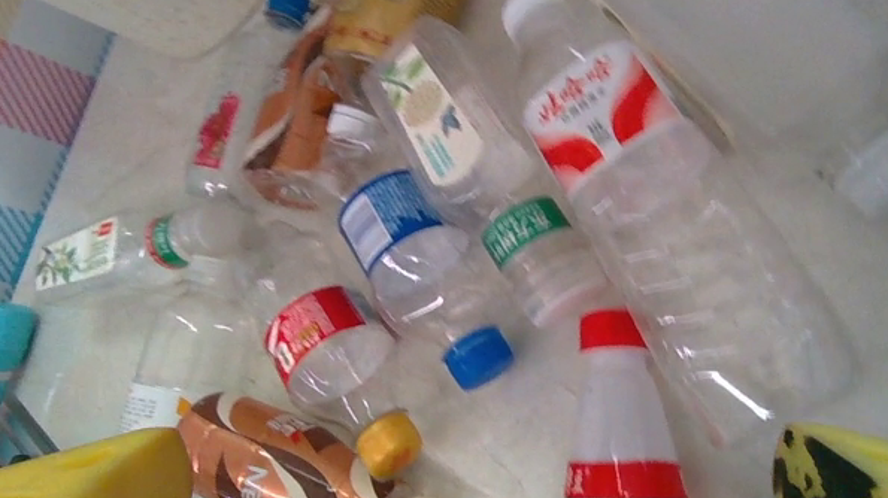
If the gripper pulled the brown bottle at pixel (270, 465) sideways toward itself, which way would the brown bottle at pixel (270, 465) slide, right or left, from the camera's view? Answer in JSON. -> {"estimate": "right"}
If the blue cap at pixel (482, 354) drifted to the left in the image and the brown bottle at pixel (270, 465) didn't move, would the two get closer horizontally? Answer in JSON. -> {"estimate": "yes"}
With a dark bar growing down from the image's top, would the blue cap at pixel (482, 354) stay uncovered longer than the yellow cap at pixel (390, 443)? Answer in JSON. -> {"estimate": "no"}
If you pan a magnifier upward starting at the photo's bottom edge, which of the blue cap at pixel (482, 354) or the yellow cap at pixel (390, 443) does it pass over first? Answer in JSON. -> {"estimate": "the yellow cap"}
